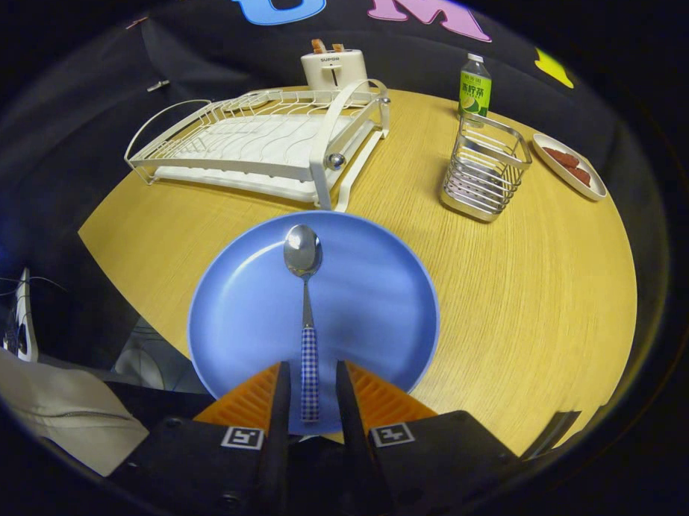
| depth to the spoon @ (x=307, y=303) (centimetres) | 19.6 |
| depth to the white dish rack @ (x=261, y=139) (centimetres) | 35.8 |
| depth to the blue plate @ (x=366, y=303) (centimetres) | 19.9 |
